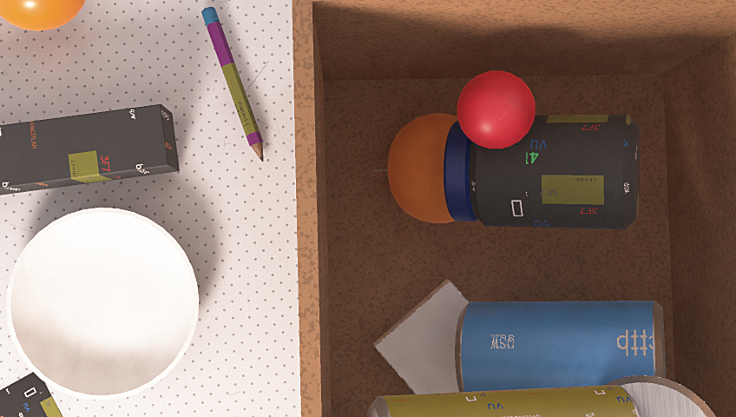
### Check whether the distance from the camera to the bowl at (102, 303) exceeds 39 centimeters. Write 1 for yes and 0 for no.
1

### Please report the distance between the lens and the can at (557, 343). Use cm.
~57.8 centimeters.

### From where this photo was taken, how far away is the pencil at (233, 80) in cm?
~68.2 centimeters.

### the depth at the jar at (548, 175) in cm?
~54.1 centimeters.

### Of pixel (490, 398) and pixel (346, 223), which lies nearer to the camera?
Pixel (490, 398).

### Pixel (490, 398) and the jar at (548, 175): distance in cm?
~13.2 centimeters.

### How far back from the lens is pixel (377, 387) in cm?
~68.0 centimeters.

